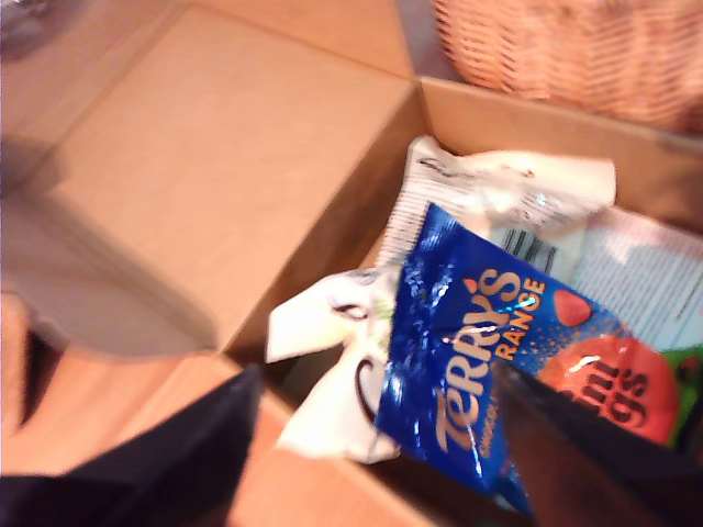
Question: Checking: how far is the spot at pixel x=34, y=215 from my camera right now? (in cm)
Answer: 31.6 cm or so.

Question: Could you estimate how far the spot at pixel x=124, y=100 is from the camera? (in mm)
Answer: The camera is 352 mm from the spot at pixel x=124, y=100.

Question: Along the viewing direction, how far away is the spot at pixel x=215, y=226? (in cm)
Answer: Close to 27.8 cm.

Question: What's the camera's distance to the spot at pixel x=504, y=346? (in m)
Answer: 0.201 m, roughly.

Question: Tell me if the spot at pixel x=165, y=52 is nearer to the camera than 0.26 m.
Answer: no

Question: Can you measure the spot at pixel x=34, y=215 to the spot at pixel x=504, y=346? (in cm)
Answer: roughly 29.5 cm

